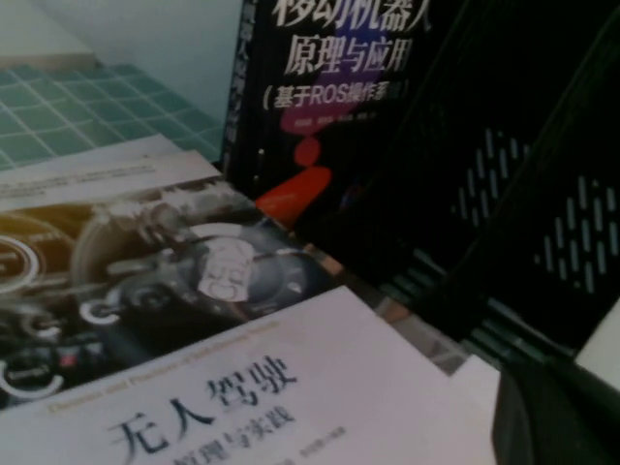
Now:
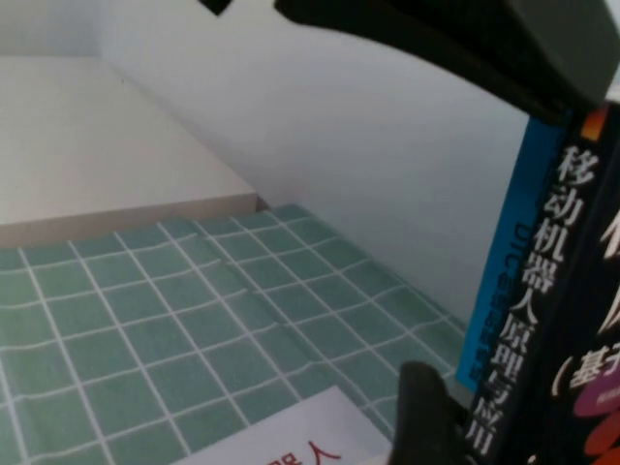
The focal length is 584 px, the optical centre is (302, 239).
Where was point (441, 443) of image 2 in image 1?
on the gripper
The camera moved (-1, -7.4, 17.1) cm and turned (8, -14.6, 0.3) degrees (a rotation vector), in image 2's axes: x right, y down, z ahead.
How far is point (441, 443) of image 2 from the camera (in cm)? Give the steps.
Same point in image 1: it moves with the camera, so can't triangulate
Depth ≈ 8.2 cm
